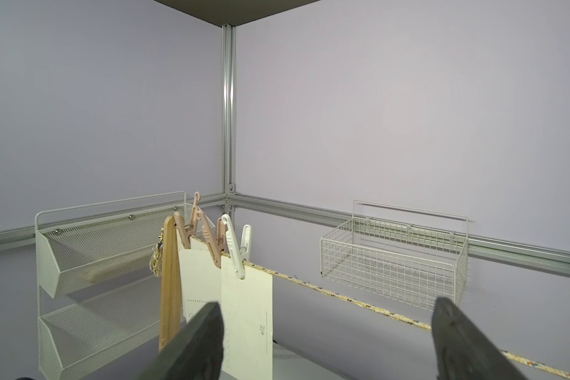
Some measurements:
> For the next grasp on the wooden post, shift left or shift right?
Left.
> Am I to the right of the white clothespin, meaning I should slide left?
Yes.
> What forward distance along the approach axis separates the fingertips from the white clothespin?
~19.6 centimeters.
